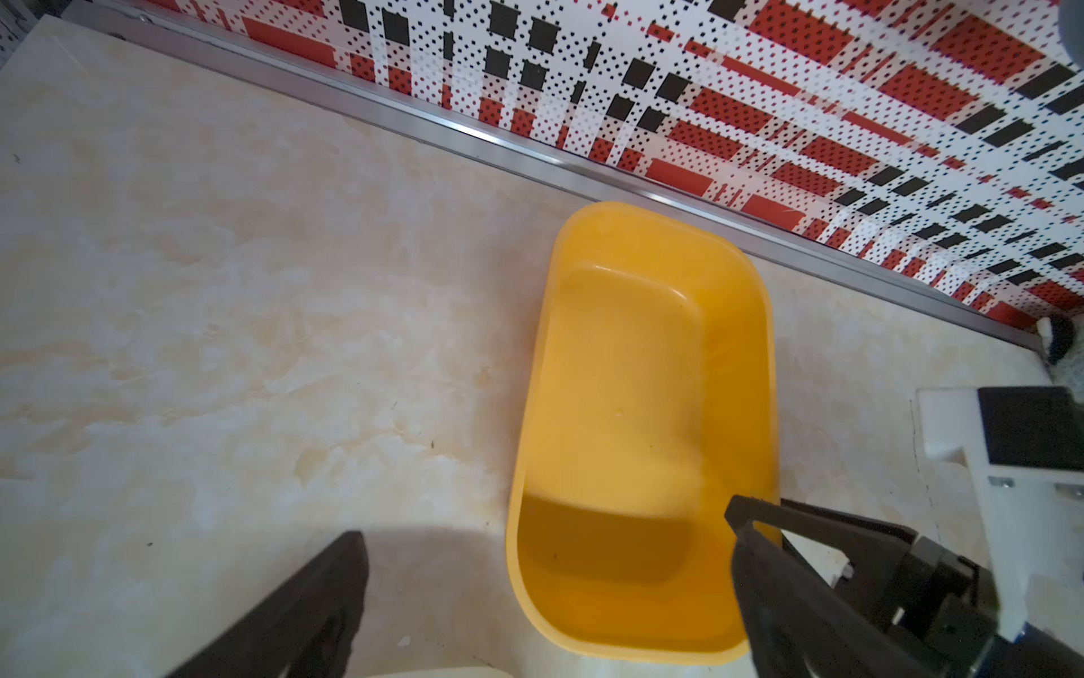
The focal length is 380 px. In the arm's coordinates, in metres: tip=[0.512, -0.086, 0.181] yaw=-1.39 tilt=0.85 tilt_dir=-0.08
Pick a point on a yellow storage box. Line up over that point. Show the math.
Yellow storage box: pixel (639, 382)
Spot straight below the gripper: (477, 507)
Error right in the picture ≈ 0.120 m
Error up in the picture ≈ 0.083 m
Picture right, in the arm's axes = (cos(yaw), sin(yaw)) = (cos(-1.39), sin(-1.39)) = (0.180, -0.984)
Picture up, in the arm's axes = (-sin(yaw), cos(yaw)) = (0.984, 0.180)
Move = error right * picture right + error up * picture up = 0.120 * (0.180, -0.984) + 0.083 * (0.984, 0.180) = (0.103, -0.103) m
New position = tip + move = (0.512, -0.086) + (0.103, -0.103) = (0.615, -0.189) m
Length of the move = sqrt(0.103^2 + (-0.103)^2) = 0.146 m
Lined up to begin with (within 0.02 m)? 0.146 >= 0.02, so no
